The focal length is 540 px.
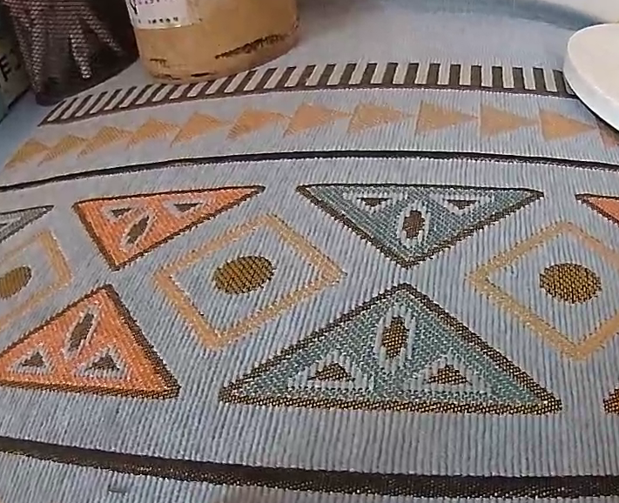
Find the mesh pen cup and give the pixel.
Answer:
[66,13]

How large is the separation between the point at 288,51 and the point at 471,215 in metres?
0.172

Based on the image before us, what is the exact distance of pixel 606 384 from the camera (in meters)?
0.120

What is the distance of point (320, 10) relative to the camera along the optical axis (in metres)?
0.330

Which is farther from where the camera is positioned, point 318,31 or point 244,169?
point 318,31

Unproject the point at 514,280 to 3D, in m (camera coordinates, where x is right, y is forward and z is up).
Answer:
(0.060, 0.150, -0.007)

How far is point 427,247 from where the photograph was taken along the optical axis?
164mm

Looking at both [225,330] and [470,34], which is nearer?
[225,330]

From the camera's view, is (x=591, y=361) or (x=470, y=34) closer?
(x=591, y=361)

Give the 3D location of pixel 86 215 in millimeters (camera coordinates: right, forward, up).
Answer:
(-93, 210, 19)

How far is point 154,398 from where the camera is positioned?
13.9 cm

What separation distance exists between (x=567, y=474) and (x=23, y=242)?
21.7cm

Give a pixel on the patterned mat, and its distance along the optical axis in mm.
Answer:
(401,348), 137 mm

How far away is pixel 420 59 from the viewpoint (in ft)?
0.872

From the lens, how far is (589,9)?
28.9 cm

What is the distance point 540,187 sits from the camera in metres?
0.180

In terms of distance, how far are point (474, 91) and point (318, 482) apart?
0.191m

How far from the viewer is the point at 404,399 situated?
0.416 feet

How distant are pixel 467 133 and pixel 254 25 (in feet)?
0.436
